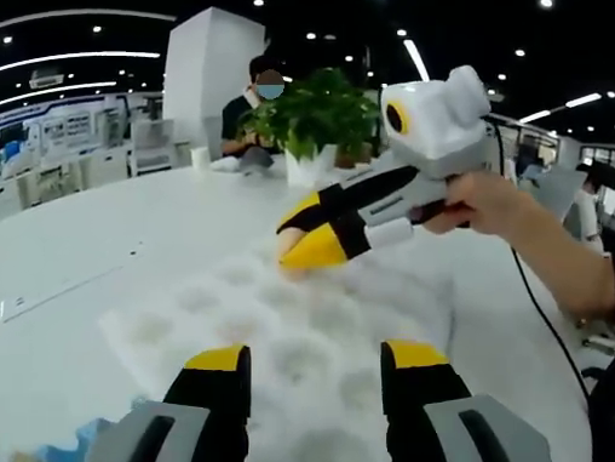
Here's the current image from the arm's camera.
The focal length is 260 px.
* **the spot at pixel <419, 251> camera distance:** 37.9 cm
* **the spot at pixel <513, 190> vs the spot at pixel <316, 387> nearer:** The spot at pixel <316, 387>
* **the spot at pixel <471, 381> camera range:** 15.6 cm
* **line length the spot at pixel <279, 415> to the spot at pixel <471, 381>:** 16.0 cm
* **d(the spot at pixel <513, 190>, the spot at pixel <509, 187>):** 0.7 cm
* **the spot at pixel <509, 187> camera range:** 16.0 cm
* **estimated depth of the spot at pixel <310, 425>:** 10.9 cm
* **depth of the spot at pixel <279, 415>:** 11.4 cm
